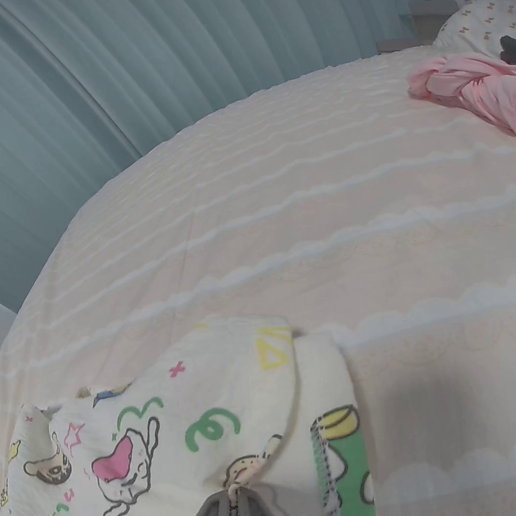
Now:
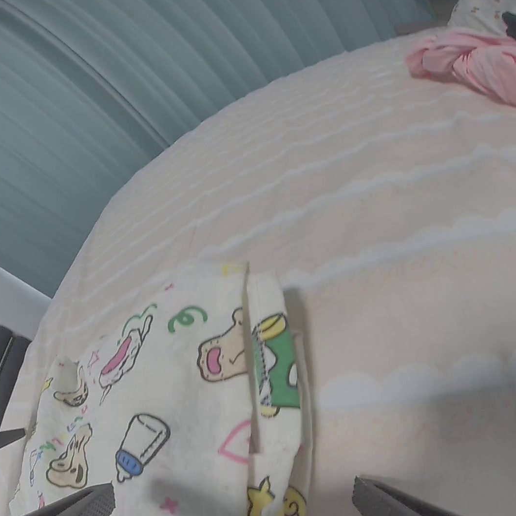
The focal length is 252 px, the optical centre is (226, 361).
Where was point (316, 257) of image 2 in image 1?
[356, 308]
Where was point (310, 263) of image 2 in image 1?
[350, 317]
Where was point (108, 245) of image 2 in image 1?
[77, 262]
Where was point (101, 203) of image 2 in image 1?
[68, 213]
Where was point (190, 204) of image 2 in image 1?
[175, 222]
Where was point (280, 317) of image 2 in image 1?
[350, 412]
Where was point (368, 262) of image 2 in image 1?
[420, 322]
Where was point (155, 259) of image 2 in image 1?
[137, 286]
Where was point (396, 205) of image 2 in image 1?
[438, 251]
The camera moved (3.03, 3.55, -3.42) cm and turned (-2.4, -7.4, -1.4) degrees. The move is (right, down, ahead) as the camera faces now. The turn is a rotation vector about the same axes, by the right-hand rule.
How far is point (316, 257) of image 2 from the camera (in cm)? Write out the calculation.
Same point in image 1: (356, 308)
Lens distortion: too large to triangulate
Depth ≈ 15.2 cm
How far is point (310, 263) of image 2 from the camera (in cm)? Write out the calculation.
Same point in image 1: (350, 317)
Lens distortion: too large to triangulate
Depth ≈ 15.2 cm
